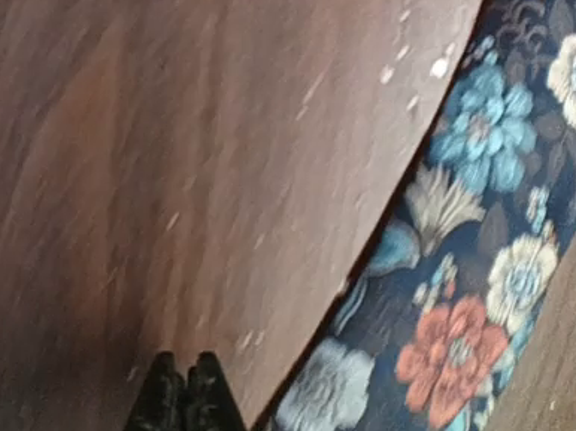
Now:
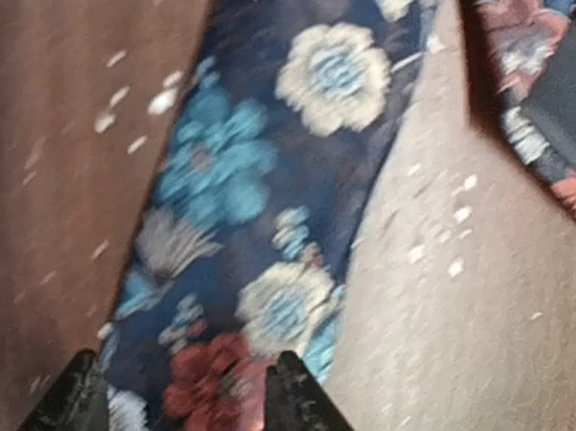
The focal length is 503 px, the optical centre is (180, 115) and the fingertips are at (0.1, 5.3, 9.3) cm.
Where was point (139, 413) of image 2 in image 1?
[367, 376]
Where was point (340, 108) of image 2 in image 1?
out of view
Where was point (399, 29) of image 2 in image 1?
out of view
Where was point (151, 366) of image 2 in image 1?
[396, 325]
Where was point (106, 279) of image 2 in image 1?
[363, 233]
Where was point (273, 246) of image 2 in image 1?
[526, 219]
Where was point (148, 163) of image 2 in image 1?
[424, 122]
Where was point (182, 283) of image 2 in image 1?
[449, 243]
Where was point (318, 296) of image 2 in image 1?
[547, 271]
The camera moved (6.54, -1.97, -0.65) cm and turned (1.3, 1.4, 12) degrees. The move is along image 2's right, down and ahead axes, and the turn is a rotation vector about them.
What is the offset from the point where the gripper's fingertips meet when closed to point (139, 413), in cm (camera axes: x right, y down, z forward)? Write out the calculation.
Match in image 1: (367, 376)
Lens distortion: too large to triangulate
Estimated depth ≈ 11.3 cm
Right of the camera ≈ -1.0 cm
Down from the camera ≈ 7.6 cm
Offset = (right, down, depth) − fingertips = (-1.0, 7.6, 11.3) − (0.1, 5.3, 9.3) = (-1.1, 2.3, 2.0) cm
Between the fingers? no
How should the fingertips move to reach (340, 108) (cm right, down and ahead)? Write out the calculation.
Match in image 1: out of view, so can't triangulate
Estimated depth ≈ 11.3 cm
Right of the camera = (x − centre x) × depth / focal length = (340 − 180) × 11.3 / 503 = 3.6 cm
Down from the camera = (y − centre y) × depth / focal length = (108 − 115) × 11.3 / 503 = -0.2 cm
Offset = (right, down, depth) − fingertips = (3.6, -0.2, 11.3) − (0.1, 5.3, 9.3) = (3.5, -5.5, 2.0) cm
Between the fingers? no
